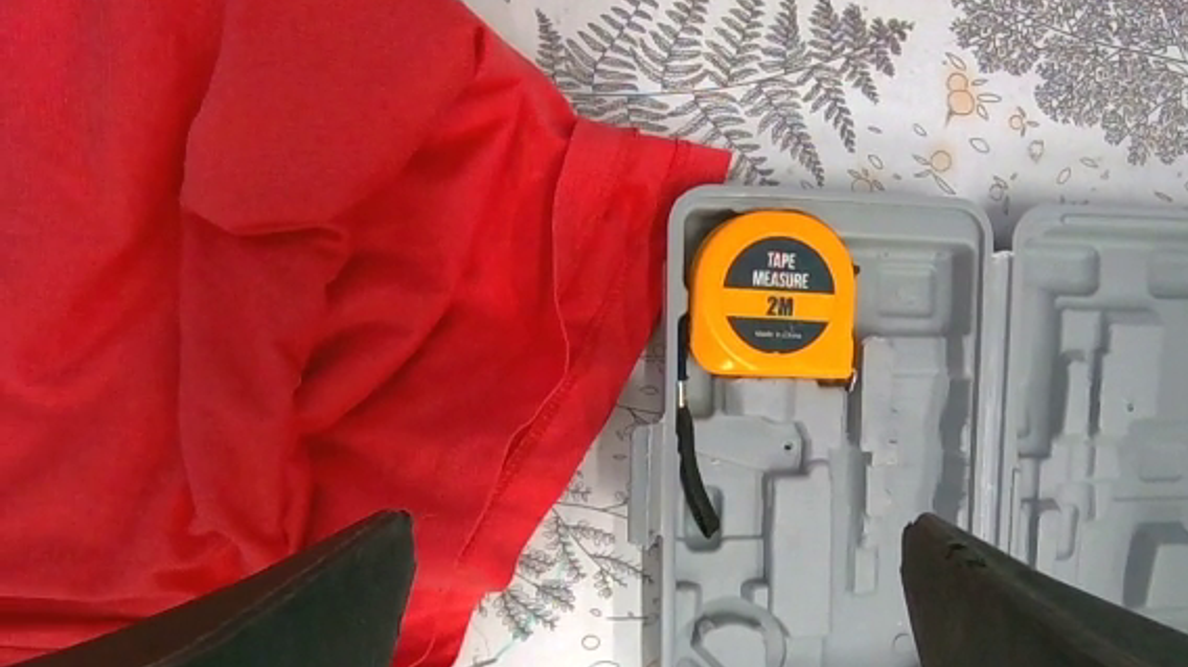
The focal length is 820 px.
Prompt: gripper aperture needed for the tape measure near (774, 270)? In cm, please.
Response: 5.8 cm

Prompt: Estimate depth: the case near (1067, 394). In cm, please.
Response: 31.3 cm or so.

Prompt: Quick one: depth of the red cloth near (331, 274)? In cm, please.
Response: It's about 25.7 cm away.

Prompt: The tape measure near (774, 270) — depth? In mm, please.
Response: Somewhere near 280 mm.

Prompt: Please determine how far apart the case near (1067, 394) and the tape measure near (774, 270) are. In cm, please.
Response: Just about 12.9 cm.

